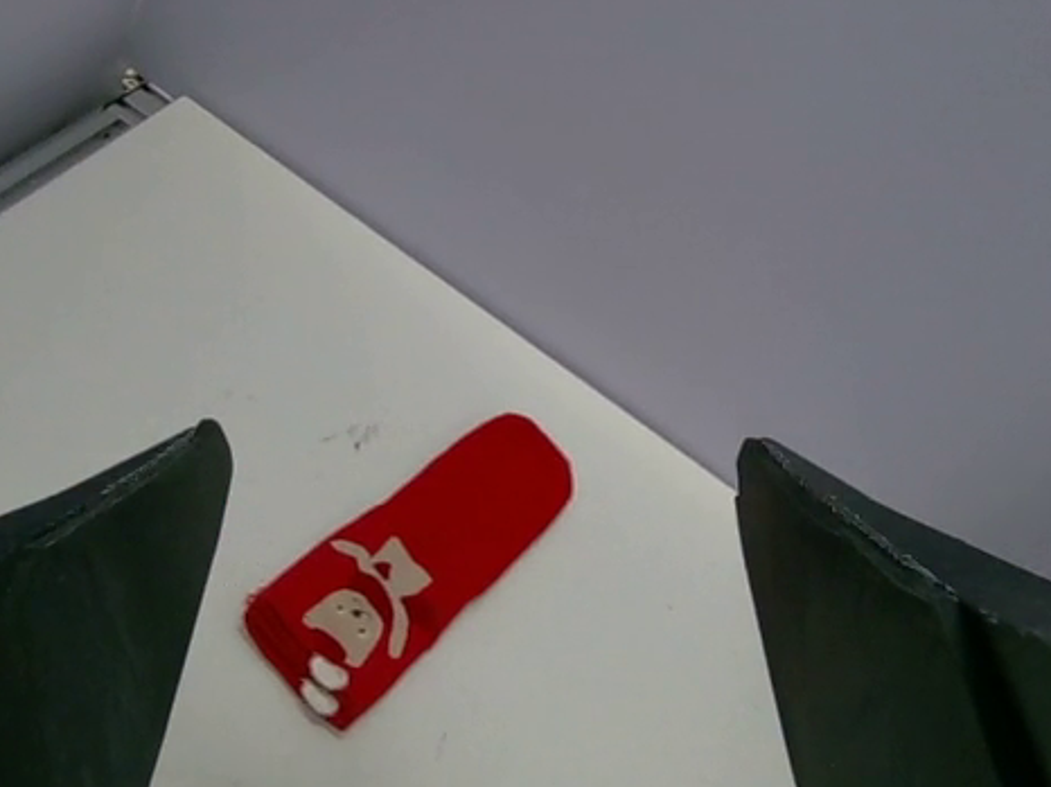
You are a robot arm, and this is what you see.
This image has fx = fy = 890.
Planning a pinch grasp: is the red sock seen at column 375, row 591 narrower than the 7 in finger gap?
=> Yes
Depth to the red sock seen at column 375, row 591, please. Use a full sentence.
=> The camera's distance to the red sock seen at column 375, row 591 comes out to 19.2 in.
